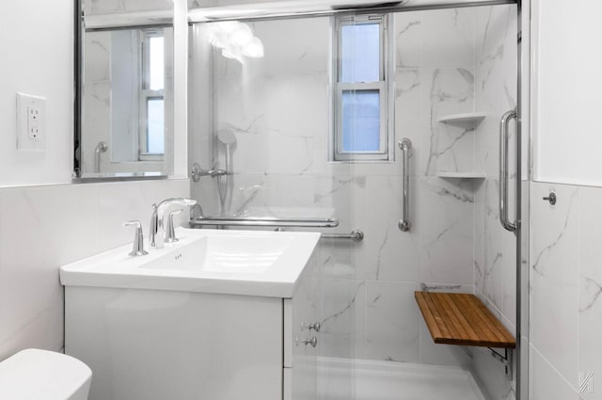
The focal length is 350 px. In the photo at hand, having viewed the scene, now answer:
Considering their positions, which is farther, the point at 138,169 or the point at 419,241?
the point at 419,241

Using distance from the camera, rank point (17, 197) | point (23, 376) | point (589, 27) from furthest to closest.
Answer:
point (589, 27) > point (17, 197) > point (23, 376)

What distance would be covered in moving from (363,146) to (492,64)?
73 cm

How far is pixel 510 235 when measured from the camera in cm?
157

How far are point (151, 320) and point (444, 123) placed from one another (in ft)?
5.97

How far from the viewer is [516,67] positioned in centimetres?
143

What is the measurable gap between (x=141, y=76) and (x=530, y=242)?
155 cm

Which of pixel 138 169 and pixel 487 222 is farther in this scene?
pixel 487 222

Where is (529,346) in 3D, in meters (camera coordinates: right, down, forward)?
(0.89, 0.58, 1.39)

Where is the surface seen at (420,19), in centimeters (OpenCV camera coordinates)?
(69, -103, 203)

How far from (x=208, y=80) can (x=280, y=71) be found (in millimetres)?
326

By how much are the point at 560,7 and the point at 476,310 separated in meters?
1.34

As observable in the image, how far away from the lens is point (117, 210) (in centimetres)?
106

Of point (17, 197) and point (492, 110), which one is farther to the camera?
point (492, 110)

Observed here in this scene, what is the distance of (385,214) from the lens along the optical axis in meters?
2.07

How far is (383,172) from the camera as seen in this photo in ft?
6.72

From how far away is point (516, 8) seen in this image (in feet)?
4.71

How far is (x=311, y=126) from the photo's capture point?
4.86ft

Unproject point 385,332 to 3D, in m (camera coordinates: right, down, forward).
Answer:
(0.50, 0.79, 2.11)

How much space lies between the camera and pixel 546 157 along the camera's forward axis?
1246 mm

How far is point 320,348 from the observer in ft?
4.33

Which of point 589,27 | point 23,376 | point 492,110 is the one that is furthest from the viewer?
point 492,110

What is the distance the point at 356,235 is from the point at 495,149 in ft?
2.59
